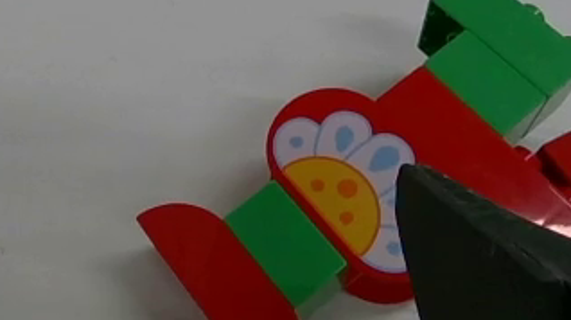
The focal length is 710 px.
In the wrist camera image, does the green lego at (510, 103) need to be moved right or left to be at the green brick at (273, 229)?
left
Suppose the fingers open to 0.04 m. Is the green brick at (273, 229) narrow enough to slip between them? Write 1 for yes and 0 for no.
1
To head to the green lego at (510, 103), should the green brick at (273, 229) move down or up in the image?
up
